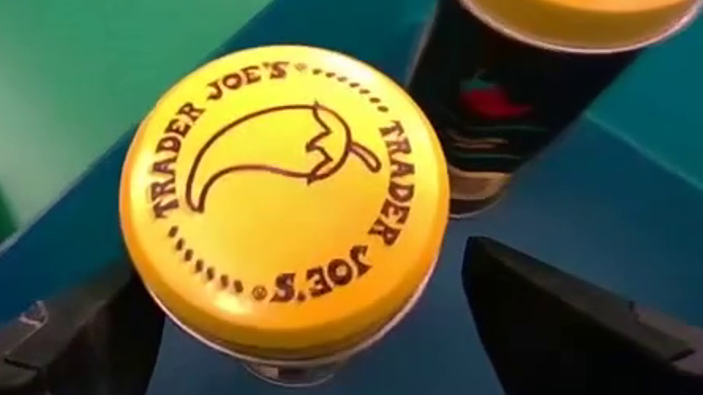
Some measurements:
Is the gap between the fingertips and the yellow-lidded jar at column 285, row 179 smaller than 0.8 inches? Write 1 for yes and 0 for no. 0
